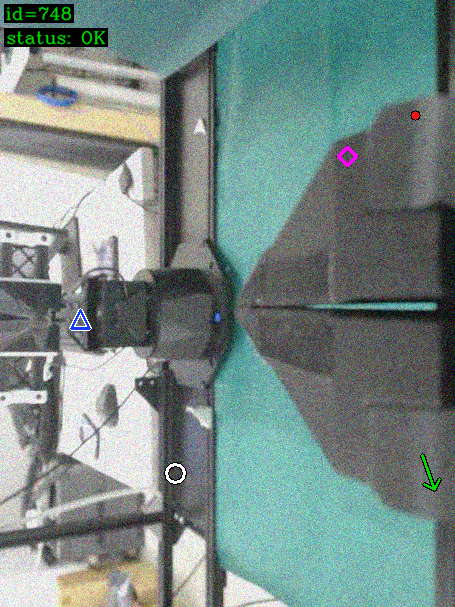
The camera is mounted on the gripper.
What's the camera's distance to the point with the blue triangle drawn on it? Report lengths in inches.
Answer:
29.0 inches
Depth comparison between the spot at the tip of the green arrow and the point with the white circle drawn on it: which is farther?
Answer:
the point with the white circle drawn on it
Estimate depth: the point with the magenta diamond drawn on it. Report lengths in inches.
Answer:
3.6 inches
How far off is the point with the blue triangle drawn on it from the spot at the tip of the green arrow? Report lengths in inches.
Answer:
27.3 inches
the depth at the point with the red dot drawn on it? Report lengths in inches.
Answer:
3.1 inches
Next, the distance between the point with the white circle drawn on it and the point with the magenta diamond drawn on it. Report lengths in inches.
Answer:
35.2 inches
